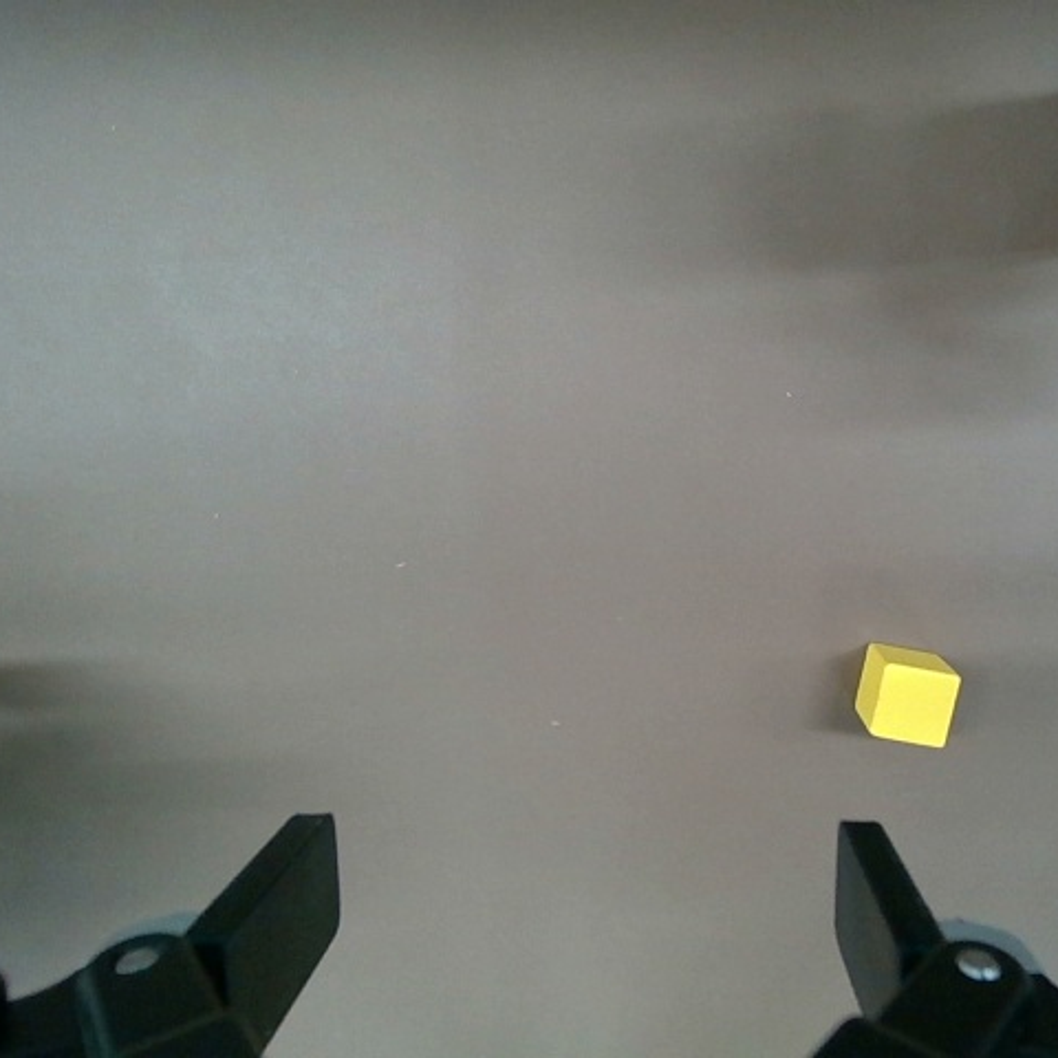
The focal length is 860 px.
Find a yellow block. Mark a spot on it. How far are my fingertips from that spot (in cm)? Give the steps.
Where the fingertips would meet: pixel (595, 842), depth ~ 16.4 cm
Yellow block: pixel (907, 693), depth ~ 53.6 cm
Ahead = object depth - fingertip depth = 53.6 - 16.4 = 37.2 cm
Right of the fingertips ~ 17.2 cm
Down from the fingertips ~ 4.1 cm
Total distance = sqrt(ahead**2 + right**2 + down**2) = sqrt(37.2**2 + 17.2**2 + 4.1**2) = 41.2 cm
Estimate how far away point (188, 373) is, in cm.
56.3
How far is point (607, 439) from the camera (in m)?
0.563
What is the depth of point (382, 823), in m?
0.609
